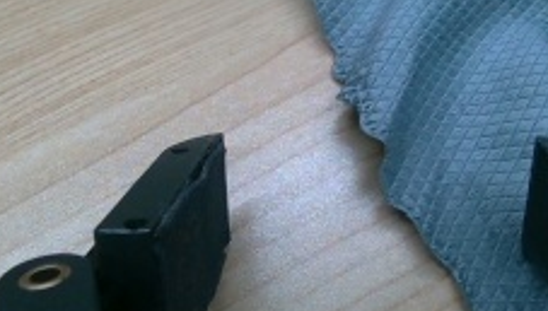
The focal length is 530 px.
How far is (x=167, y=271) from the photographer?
2.73 inches

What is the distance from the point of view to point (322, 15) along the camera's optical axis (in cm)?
13.2

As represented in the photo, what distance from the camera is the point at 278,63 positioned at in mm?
130

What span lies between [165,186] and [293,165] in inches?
1.71

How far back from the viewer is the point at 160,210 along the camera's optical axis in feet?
0.234

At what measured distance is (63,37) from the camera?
0.459 ft

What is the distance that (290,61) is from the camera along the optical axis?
0.130 m

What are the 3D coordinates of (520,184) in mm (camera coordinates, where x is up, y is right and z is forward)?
(-5, 46, 93)

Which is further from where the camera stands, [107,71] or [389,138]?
[107,71]

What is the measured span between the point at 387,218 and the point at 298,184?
0.067 feet

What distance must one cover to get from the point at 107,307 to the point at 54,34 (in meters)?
0.094

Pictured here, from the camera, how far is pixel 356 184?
112mm

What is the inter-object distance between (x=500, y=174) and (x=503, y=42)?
0.043 meters

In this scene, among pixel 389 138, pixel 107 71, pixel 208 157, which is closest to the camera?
pixel 208 157

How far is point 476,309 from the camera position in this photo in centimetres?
9.7

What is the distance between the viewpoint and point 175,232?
0.235 ft

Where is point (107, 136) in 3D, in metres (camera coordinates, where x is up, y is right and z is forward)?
(0.004, -0.038, 0.124)

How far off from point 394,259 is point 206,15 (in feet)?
0.263

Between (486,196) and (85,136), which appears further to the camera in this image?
(85,136)

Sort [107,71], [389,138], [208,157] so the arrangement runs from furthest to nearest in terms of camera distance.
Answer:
1. [107,71]
2. [389,138]
3. [208,157]

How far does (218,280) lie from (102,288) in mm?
36

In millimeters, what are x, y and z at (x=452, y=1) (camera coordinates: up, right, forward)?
(38, 44, 123)

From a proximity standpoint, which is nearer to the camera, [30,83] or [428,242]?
[428,242]
